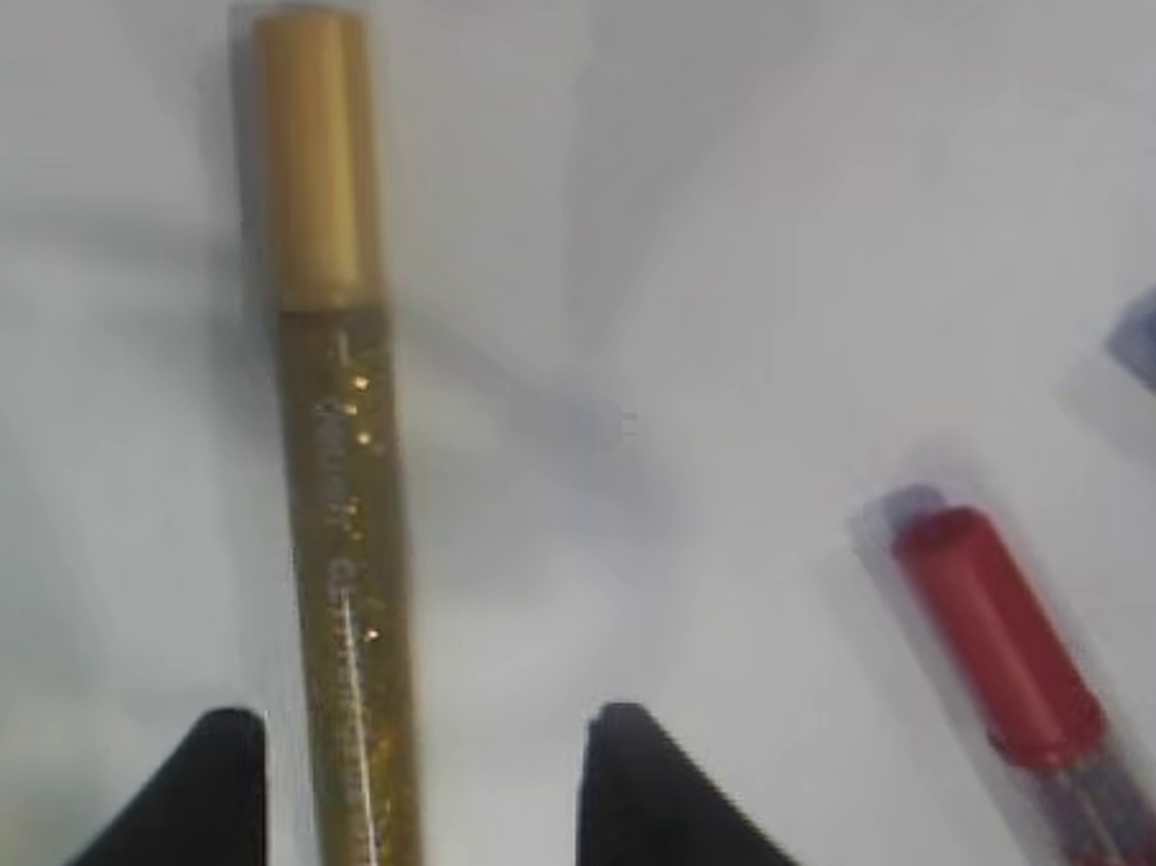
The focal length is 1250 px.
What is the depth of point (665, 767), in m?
0.10
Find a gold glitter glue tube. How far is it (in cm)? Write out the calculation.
Pixel: (337, 385)
Edges: (291, 507), (400, 498)
Apparent size = sqrt((400 - 291)^2 + (507 - 498)^2) = 109 px
Actual size ≈ 1.4 cm
Depth = focal length * actual size / apparent size = 1250 * 1.4 / 109 = 16.1 cm
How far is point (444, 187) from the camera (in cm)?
15.2
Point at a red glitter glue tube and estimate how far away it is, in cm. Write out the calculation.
Pixel: (1040, 709)
Edges: (1049, 819), (1128, 773)
Apparent size = sqrt((1128 - 1049)^2 + (819 - 773)^2) = 91 px
Actual size ≈ 1.1 cm
Depth = focal length * actual size / apparent size = 1250 * 1.1 / 91 = 15.1 cm
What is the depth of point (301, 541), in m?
0.16
